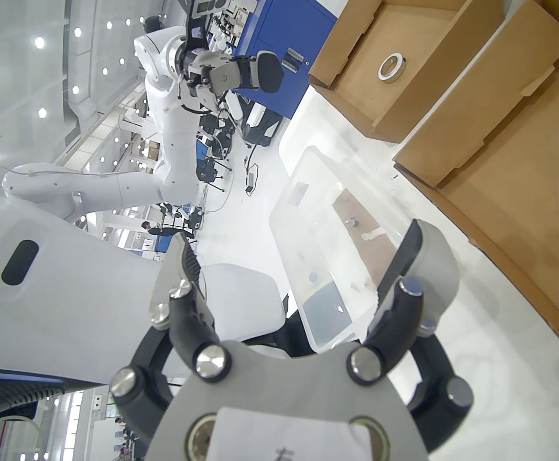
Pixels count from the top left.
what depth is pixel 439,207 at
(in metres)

0.222 metres

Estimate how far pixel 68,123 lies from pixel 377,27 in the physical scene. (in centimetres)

596.4 centimetres

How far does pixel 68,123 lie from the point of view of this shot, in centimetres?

382.3 centimetres

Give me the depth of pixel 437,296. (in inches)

2.9 inches

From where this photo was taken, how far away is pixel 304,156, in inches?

16.1 inches

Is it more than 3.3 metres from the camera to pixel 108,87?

Yep

